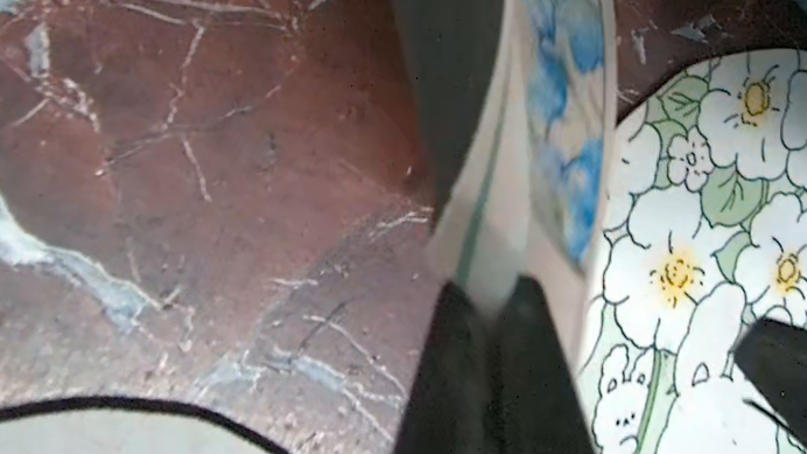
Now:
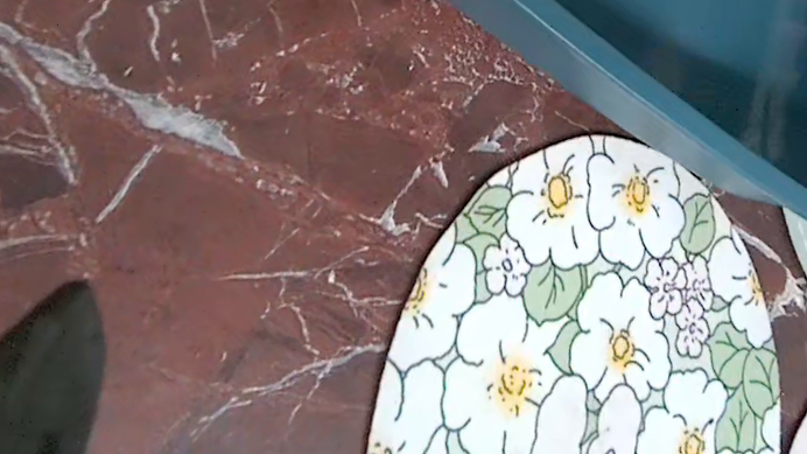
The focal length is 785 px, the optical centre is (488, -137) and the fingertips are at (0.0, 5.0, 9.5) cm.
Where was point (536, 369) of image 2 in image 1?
[700, 268]
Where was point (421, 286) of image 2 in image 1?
[604, 156]
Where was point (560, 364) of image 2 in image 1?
[724, 270]
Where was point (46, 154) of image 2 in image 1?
out of view
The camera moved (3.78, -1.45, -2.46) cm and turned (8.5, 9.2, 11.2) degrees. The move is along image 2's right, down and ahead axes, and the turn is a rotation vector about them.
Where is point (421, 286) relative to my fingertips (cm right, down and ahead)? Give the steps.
Match in image 1: (604, 156)
Lens distortion: small
Without the rotation = (604, 156) rotated by (-8.5, -9.2, -11.2) degrees = (550, 273)
Disparity in x = 550 - 421 = 129 px
Pixels from centre = 550 - 488 = 62 px
Depth = (focal length * move right - pixels from centre * move ahead) / disparity = (785 * 3.78 - 62 * (-2.46)) / 129 = (2967.3 - (-152.52)) / 129 = 3119.82 / 129 = 24.2 cm
Right of the camera ~ -2.1 cm
Down from the camera ~ 12.2 cm
From the fingertips = (right, down, depth) - fingertips = (-2.1, 12.2, 24.2) - (0.0, 5.0, 9.5) = (-2.1, 7.2, 14.7) cm
Between the fingers? no
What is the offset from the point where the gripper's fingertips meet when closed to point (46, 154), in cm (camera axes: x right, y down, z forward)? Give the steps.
Match in image 1: out of view, so can't triangulate
Depth by eye ~ 20.5 cm
Right of the camera ~ -11.6 cm
Down from the camera ~ 7.1 cm
From the fingertips = (right, down, depth) - fingertips = (-11.6, 7.1, 20.5) - (0.0, 5.0, 9.5) = (-11.6, 2.1, 11.0) cm
Between the fingers? no
